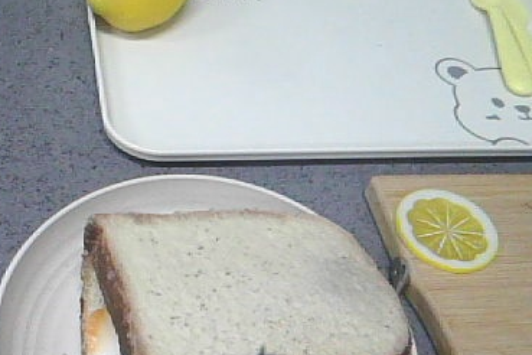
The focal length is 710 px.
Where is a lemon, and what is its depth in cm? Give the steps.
Pixel: (443, 227)
Opposite edges: (398, 206), (495, 254)
Apparent size = √((495 - 398)² + (254 - 206)²) = 108 px
True size ≈ 5.8 cm
Distance = focal length · true size / apparent size = 710 · 5.8 / 108 = 38.1 cm
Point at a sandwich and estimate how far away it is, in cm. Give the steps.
Pixel: (193, 292)
Opposite edges: (83, 339), (408, 330)
Apparent size = √((408 - 83)² + (339 - 330)²) = 325 px
True size ≈ 15.0 cm
Distance = focal length · true size / apparent size = 710 · 15.0 / 325 = 32.8 cm
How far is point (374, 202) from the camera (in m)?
0.422
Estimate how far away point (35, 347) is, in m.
0.331
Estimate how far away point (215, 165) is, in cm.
43.7
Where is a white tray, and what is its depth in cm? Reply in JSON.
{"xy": [338, 46], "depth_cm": 53.4}
